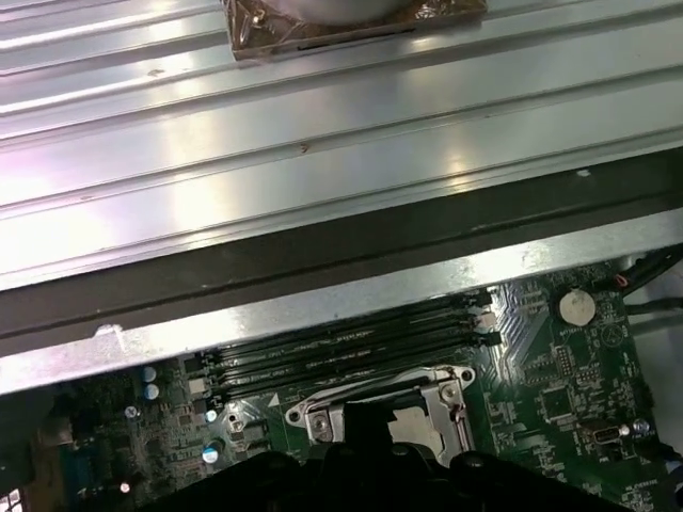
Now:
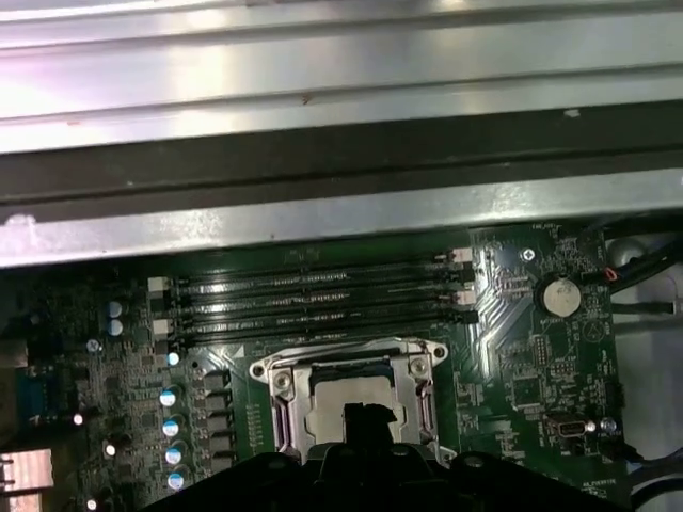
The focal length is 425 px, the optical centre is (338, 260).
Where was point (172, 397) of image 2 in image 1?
[214, 454]
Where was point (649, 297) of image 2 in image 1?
[659, 294]
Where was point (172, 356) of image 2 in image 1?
[210, 413]
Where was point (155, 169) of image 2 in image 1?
[224, 269]
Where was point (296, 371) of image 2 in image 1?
[331, 412]
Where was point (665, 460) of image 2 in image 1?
out of view
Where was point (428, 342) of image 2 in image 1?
[455, 367]
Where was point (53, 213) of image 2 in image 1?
[138, 320]
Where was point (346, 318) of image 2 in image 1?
[372, 354]
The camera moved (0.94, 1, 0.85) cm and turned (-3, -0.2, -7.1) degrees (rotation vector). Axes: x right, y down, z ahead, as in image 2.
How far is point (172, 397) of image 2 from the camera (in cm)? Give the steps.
Match in image 1: (214, 454)
Lens distortion: small
Without the rotation = (214, 454) rotated by (3, 0.2, 7.1) degrees = (197, 411)
Disparity in x = 197 - 172 = 25 px
Pixels from centre = 197 - 338 = -141 px
Depth = (focal length * move right - pixels from centre * move ahead) / disparity = (425 * 0.94 - (-141) * 0.85) / 25 = (399.5 - (-119.85)) / 25 = 519.35 / 25 = 20.8 cm
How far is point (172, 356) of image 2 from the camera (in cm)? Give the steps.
Match in image 1: (210, 413)
Lens distortion: small
Without the rotation = (210, 413) rotated by (3, 0.2, 7.1) degrees = (197, 372)
Disparity in x = 197 - 172 = 25 px
Pixels from centre = 197 - 338 = -141 px
Depth = (focal length * move right - pixels from centre * move ahead) / disparity = (425 * 0.94 - (-141) * 0.85) / 25 = (399.5 - (-119.85)) / 25 = 519.35 / 25 = 20.8 cm
